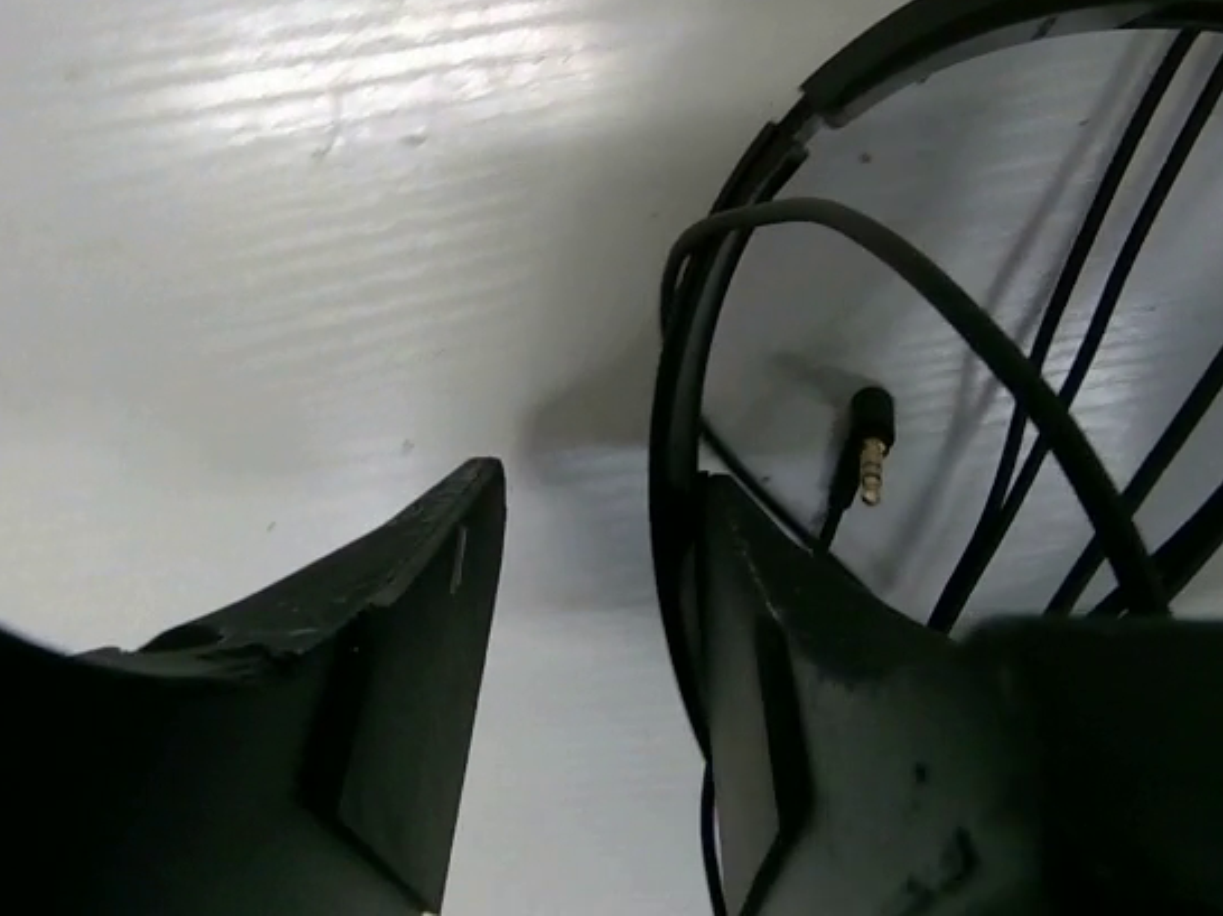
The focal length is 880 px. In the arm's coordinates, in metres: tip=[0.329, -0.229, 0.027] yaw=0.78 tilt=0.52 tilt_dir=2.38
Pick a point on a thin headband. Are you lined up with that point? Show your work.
Thin headband: pixel (686, 381)
Going straight down, the gripper lands at: (598, 446)
Offset right in the picture ≈ 0.015 m
Offset up in the picture ≈ 0.019 m
Picture right, in the arm's axes = (cos(yaw), sin(yaw)) = (cos(0.78), sin(0.78)) = (0.711, 0.703)
Picture up, in the arm's axes = (-sin(yaw), cos(yaw)) = (-0.703, 0.711)
Move = offset right × picture right + offset up × picture up = 0.015 × (0.711, 0.703) + 0.019 × (-0.703, 0.711) = (-0.003, 0.024) m
New position = tip + move = (0.329, -0.229) + (-0.003, 0.024) = (0.326, -0.205) m
Length of the move = √((-0.003)² + 0.024²) = 0.024 m
Lined up (within 0.02 m)? 0.024 ≥ 0.02, so no
